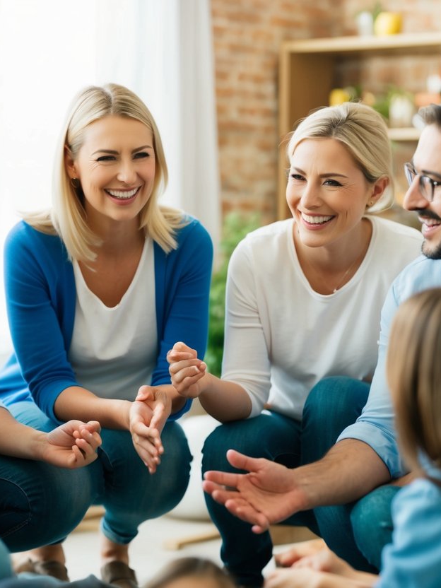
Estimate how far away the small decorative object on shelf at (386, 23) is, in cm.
492.6
